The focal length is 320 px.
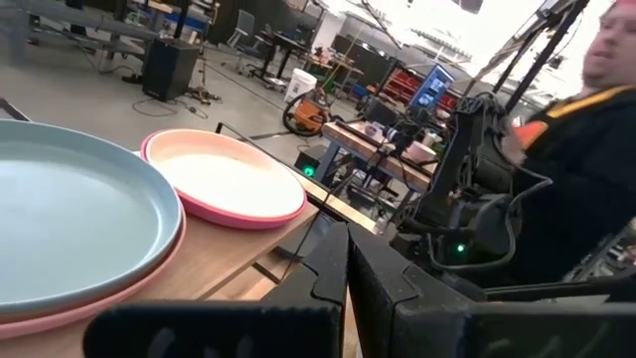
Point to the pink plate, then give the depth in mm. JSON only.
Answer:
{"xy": [228, 179], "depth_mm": 397}

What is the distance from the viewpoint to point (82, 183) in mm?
252

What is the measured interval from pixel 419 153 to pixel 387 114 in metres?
0.42

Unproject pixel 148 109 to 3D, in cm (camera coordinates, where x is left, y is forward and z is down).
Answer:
(158.8, 296.4, -66.6)

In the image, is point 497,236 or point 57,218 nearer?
point 57,218

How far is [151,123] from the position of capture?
9.092 ft

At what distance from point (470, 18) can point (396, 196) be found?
2961mm

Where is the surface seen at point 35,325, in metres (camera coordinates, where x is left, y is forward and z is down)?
(0.134, 0.150, 0.068)

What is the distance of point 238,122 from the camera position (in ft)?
12.11

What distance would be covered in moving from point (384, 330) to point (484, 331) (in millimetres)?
34

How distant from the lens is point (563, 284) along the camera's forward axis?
59.5cm

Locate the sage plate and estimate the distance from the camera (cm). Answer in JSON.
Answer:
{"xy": [70, 229], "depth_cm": 21.2}

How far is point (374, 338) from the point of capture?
0.07 meters

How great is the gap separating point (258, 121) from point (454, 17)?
3.11 metres

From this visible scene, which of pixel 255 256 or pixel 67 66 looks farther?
pixel 67 66

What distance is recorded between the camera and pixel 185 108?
3.37 m

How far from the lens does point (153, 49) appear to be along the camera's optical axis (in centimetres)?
318.0

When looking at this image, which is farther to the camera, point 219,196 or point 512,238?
point 512,238

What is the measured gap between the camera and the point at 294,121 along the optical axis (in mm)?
4406
